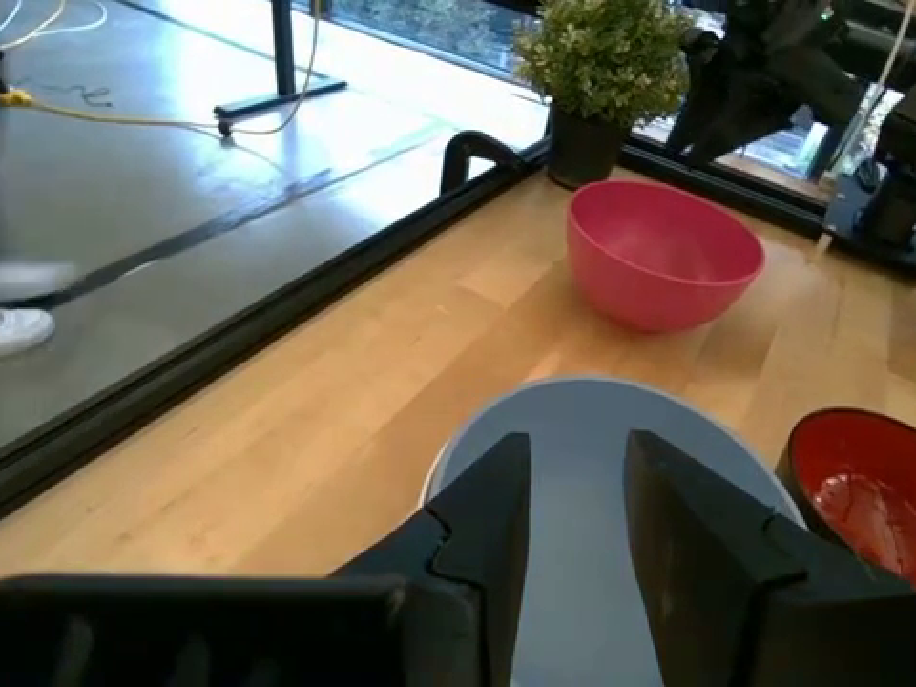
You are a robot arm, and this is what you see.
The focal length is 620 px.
1. Horizontal position check: is the pink bowl near (663, 254) right or left of the glossy dark red bowl near (892, 497) in the image?
(A) left (B) right
A
2. What depth direction, closer to the camera or farther from it, takes the pink bowl near (663, 254) to the glossy dark red bowl near (892, 497)?
(A) closer (B) farther
A
3. Quick one: down or up in the image to get the gripper lined up with the glossy dark red bowl near (892, 497)?
(A) down (B) up
A
